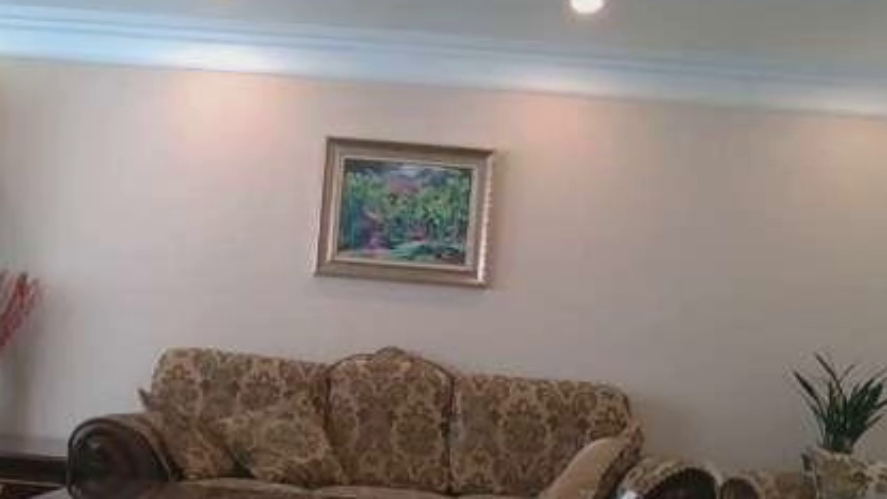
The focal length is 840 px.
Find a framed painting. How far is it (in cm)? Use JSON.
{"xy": [404, 212], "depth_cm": 392.2}
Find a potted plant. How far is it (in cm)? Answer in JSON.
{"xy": [845, 412], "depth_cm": 353.8}
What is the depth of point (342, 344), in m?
3.908
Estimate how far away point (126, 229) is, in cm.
394.6
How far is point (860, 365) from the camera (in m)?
3.857
